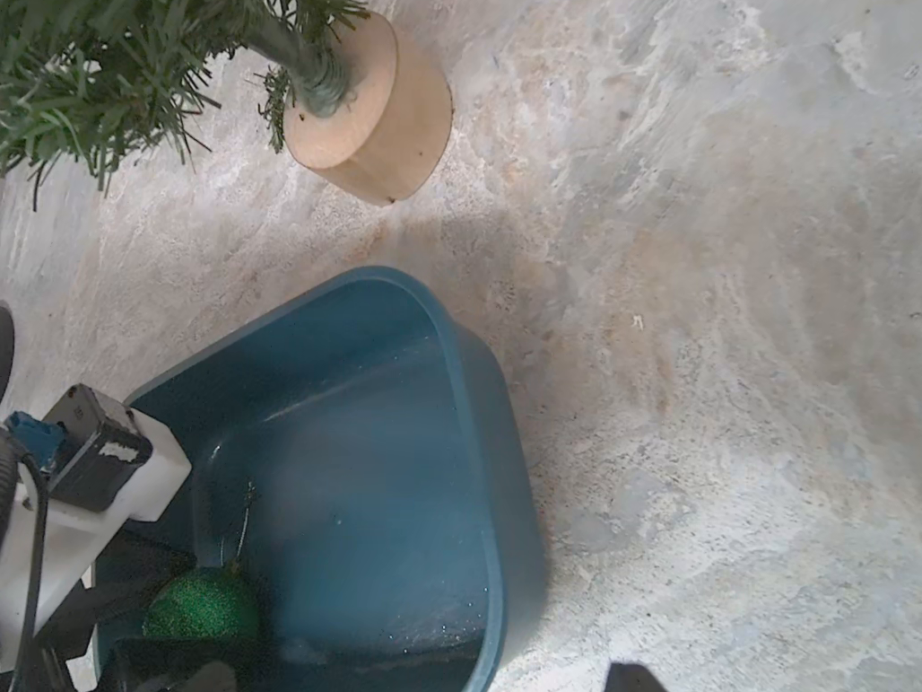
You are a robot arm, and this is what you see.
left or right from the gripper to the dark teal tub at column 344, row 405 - Left.
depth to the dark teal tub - 12.9 inches.
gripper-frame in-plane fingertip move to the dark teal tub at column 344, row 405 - Left 1.6 inches, then down 3.4 inches.
